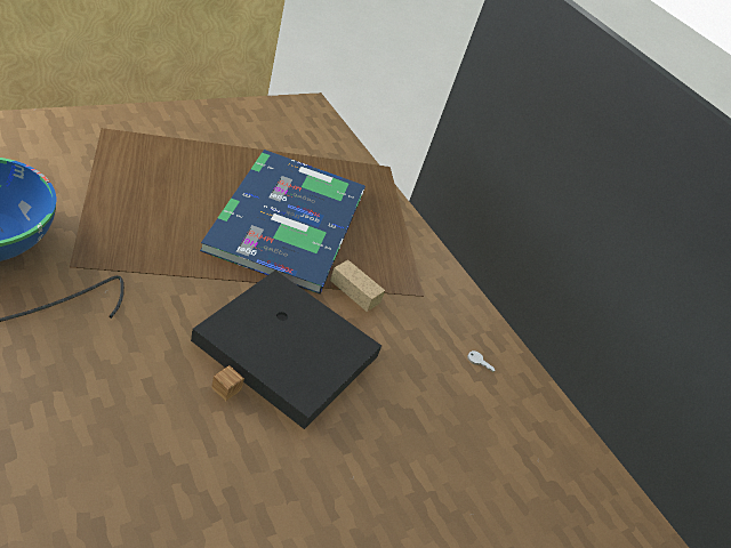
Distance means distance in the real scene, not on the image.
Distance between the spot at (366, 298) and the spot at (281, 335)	0.13 metres
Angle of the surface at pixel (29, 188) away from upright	25 degrees
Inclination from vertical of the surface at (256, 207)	90 degrees
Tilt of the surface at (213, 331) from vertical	90 degrees
